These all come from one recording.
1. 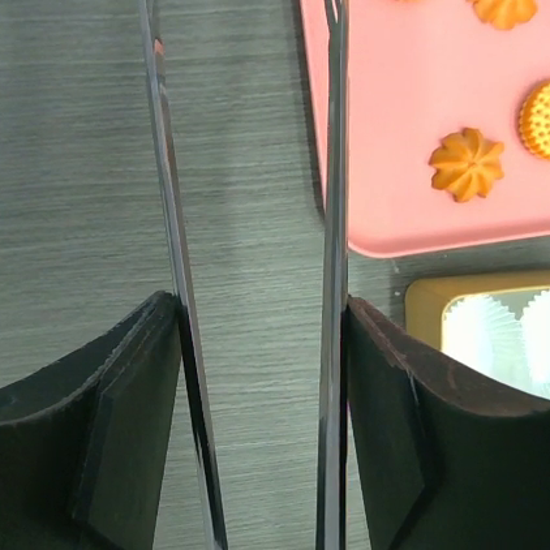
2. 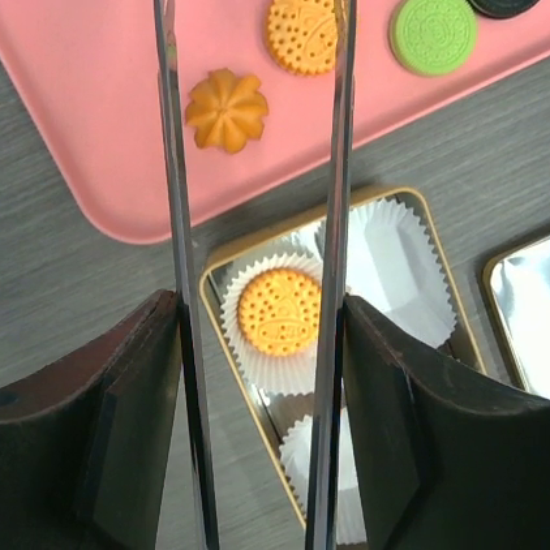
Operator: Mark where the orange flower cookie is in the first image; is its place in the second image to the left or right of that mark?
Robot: left
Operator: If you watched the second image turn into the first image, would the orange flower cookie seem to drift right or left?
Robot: right
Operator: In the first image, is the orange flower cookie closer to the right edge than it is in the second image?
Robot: yes
